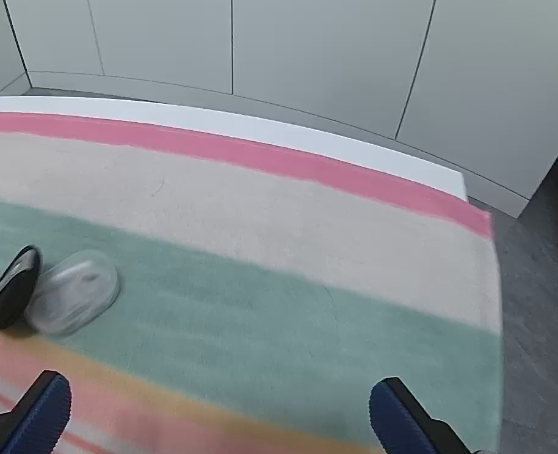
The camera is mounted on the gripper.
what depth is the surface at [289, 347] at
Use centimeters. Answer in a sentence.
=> Relative to the camera, the surface at [289, 347] sits at a depth of 18.8 cm.
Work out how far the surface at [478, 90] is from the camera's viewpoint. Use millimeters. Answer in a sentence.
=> The range from the camera to the surface at [478, 90] is 778 mm.
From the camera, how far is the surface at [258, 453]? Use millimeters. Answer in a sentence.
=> Looking through the camera, the surface at [258, 453] is about 151 mm away.
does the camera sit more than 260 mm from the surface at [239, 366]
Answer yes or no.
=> no
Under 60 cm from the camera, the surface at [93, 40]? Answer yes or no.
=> no
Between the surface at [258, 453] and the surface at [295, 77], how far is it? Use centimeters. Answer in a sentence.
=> The distance of the surface at [295, 77] from the surface at [258, 453] is about 93.5 cm.
